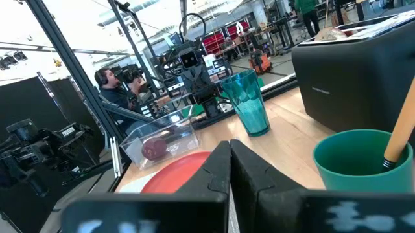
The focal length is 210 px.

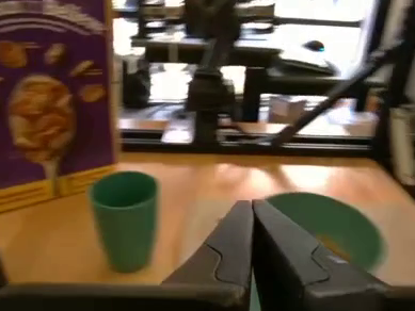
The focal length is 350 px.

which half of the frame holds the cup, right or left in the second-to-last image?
right
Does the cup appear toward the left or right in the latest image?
left
